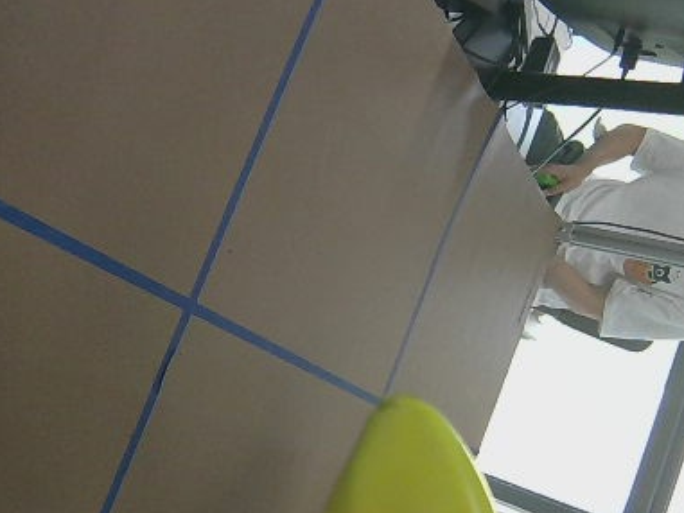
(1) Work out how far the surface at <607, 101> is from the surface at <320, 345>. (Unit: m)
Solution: About 0.563 meters, straight-line.
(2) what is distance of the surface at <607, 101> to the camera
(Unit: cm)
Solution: 115.6 centimeters.
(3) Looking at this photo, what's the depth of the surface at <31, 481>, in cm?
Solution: I'd estimate 56.8 centimeters.
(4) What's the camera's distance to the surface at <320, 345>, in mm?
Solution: About 858 millimeters.
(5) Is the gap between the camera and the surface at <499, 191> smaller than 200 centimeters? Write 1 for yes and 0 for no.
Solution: 1
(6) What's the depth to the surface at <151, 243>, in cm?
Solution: Depth: 62.0 centimeters.
